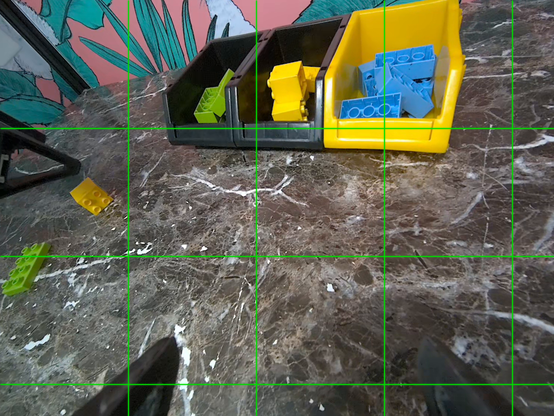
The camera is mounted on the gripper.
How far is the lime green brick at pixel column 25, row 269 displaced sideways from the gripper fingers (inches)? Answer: 13.8 left
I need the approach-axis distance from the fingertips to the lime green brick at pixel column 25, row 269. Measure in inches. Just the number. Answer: 7.8
